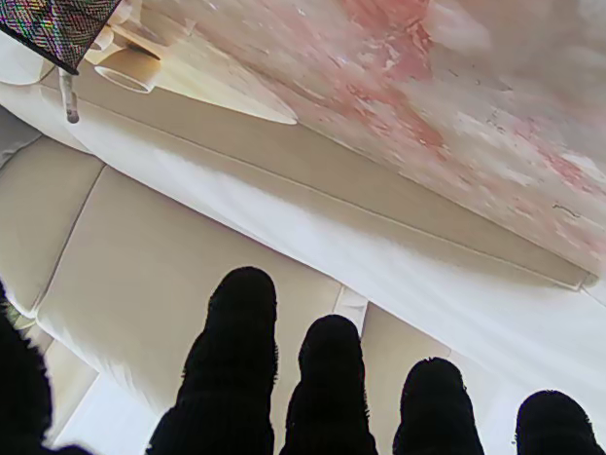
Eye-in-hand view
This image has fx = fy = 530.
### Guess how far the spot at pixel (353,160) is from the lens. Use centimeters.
61.0

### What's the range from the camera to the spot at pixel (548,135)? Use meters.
0.262

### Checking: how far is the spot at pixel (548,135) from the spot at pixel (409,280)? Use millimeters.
302

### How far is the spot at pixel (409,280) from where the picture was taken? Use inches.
21.6

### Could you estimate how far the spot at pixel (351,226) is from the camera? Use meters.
0.583

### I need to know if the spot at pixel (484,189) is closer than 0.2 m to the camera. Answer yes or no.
No

